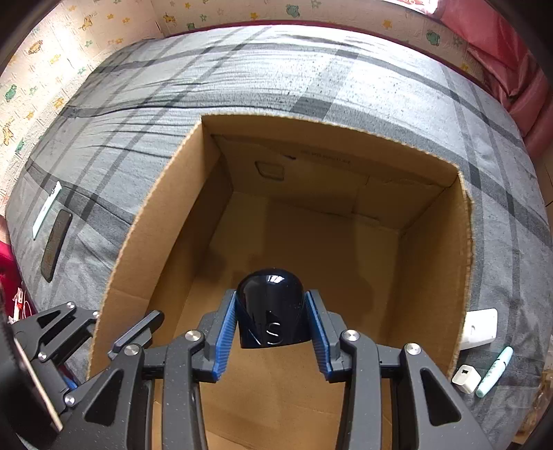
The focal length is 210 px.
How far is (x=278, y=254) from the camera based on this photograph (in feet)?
0.707

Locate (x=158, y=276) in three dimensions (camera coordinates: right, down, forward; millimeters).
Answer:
(-88, 28, 146)

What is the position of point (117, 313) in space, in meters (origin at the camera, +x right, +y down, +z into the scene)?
(-0.109, 0.052, 0.115)

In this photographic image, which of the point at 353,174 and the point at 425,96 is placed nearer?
the point at 353,174

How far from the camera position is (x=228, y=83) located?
35.7 cm

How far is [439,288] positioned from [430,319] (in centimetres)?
2.2

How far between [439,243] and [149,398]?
19.5 cm

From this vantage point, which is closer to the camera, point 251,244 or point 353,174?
point 353,174

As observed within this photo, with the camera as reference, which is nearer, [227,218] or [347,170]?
[347,170]

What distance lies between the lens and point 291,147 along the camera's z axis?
155 mm

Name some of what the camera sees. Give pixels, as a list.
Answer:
- dark phone (55, 246)
- white card (47, 209)
- small white charger plug (467, 379)
- light teal pen (494, 370)
- open brown cardboard box (461, 263)

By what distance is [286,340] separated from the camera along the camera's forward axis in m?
0.095

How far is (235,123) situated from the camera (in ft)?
0.484

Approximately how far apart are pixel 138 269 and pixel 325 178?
166 millimetres

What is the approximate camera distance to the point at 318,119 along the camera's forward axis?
278mm

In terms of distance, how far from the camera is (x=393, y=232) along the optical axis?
20.5cm

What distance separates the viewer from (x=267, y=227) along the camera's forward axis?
22.7 centimetres

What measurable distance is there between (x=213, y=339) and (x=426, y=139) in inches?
15.27
